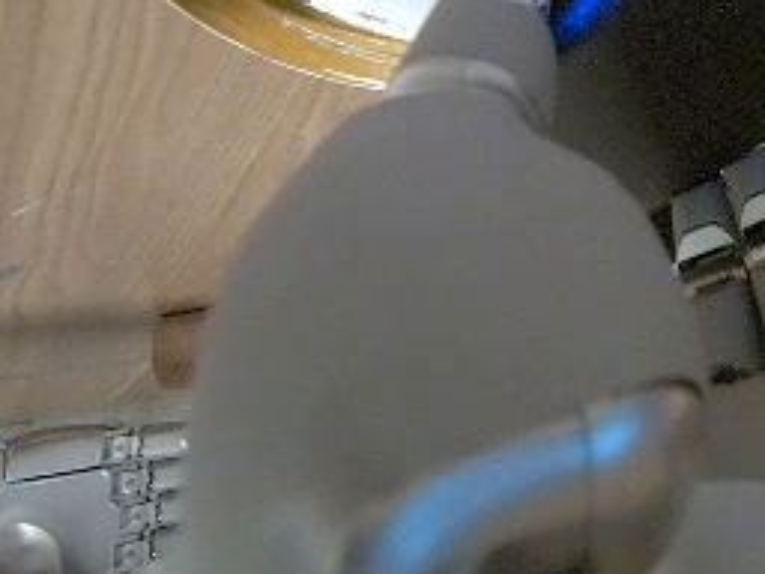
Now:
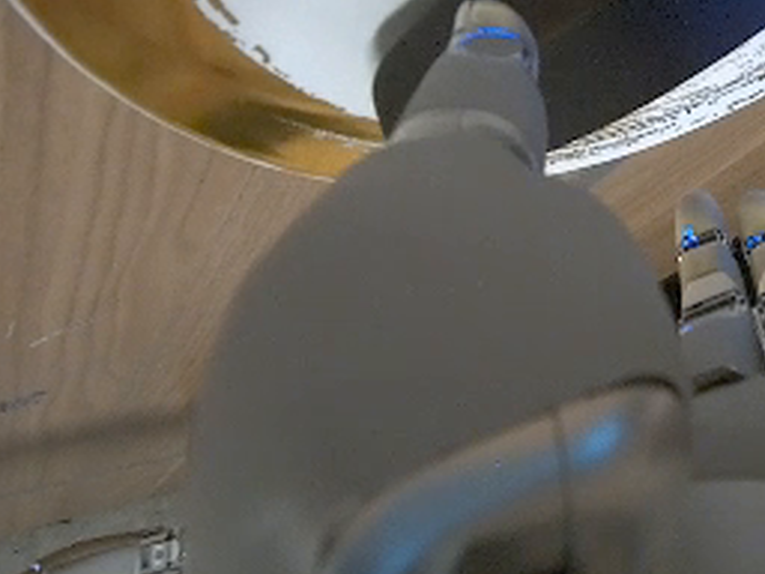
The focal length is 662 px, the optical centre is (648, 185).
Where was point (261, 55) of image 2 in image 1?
out of view
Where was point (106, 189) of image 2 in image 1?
[96, 58]
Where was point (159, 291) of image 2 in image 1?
[137, 171]
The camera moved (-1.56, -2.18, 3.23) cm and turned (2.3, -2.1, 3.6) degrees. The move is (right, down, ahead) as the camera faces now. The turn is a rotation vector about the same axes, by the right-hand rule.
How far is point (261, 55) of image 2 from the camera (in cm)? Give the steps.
In image 1: out of view, so can't triangulate
Depth ≈ 18.0 cm
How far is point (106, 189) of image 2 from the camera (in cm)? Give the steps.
In image 1: (96, 58)
Lens distortion: small, but non-square pixels can throw off triangulation
Depth ≈ 22.0 cm
